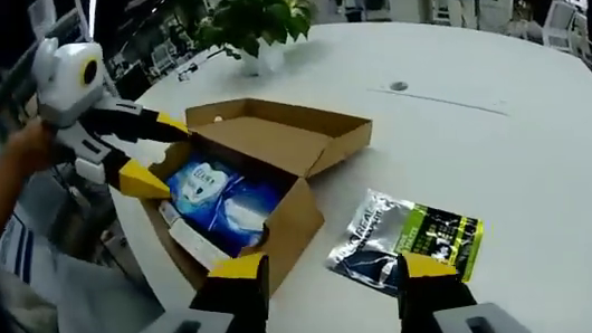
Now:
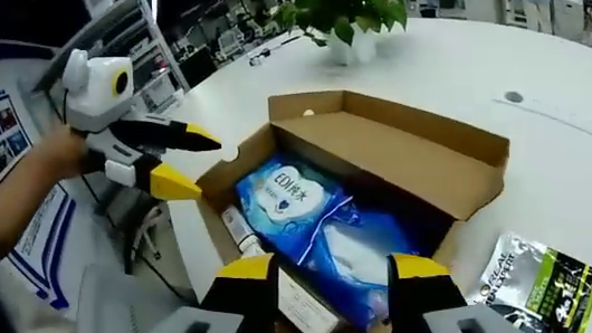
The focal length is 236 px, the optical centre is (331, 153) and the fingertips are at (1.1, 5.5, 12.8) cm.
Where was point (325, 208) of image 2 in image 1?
[225, 187]
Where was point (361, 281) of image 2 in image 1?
[244, 230]
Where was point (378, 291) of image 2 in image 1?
[254, 235]
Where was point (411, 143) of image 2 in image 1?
[284, 132]
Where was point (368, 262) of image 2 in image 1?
[249, 217]
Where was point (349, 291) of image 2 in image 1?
[236, 237]
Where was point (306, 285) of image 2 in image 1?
[214, 243]
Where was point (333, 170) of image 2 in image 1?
[232, 160]
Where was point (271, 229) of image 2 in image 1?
[191, 210]
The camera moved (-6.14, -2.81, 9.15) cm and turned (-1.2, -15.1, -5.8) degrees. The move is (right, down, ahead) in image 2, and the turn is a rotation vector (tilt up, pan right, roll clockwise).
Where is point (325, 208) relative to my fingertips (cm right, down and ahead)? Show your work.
In image 1: (225, 187)
Lens distortion: small
Without the rotation = (225, 187) rotated by (1.2, 15.1, 5.8) degrees = (291, 173)
Disparity in y = 173 - 208 = -35 px
Pixels from centre = 173 - 153 = 20 px
Depth = (focal length × move down - pixels from centre × move ahead) / disparity = (236 × (-2.81) - 20 × 9.15) / (-35) = (-663.16 - 183) / (-35) = -846.16 / (-35) = 24.2 cm
Right of the camera = (x - centre x) × depth / focal length = (325 - 331) × 24.2 / 236 = -0.6 cm
Down from the camera = (y - centre y) × depth / focal length = (208 - 153) × 24.2 / 236 = 5.6 cm
Offset = (right, down, depth) - fingertips = (-0.6, 5.6, 24.2) - (1.1, 5.5, 12.8) = (-1.7, 0.1, 11.4) cm
If I closed now, would that point be between the fingertips? no
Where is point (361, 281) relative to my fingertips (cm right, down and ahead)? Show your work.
In image 1: (244, 230)
Lens distortion: too large to triangulate
Depth ≈ 16.6 cm
Right of the camera ≈ 2.3 cm
Down from the camera ≈ 10.1 cm
Offset = (right, down, depth) - fingertips = (2.3, 10.1, 16.6) - (1.1, 5.5, 12.8) = (1.2, 4.6, 3.8) cm
If I closed now, would that point be between the fingertips? no
